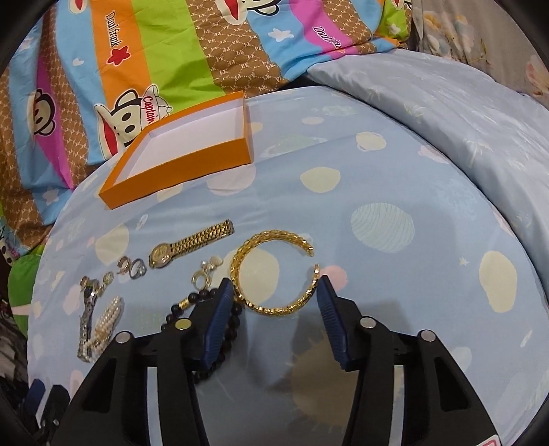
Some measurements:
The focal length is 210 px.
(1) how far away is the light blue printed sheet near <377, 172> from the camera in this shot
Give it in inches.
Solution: 7 in
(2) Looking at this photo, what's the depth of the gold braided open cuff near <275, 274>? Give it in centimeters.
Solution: 13 cm
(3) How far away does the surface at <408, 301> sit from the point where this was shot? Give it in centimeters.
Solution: 11 cm
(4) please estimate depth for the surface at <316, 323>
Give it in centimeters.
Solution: 11 cm
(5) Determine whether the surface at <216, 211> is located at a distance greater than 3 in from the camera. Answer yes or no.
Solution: Yes
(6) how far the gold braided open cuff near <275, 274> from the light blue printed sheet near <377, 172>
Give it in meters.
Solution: 0.13 m
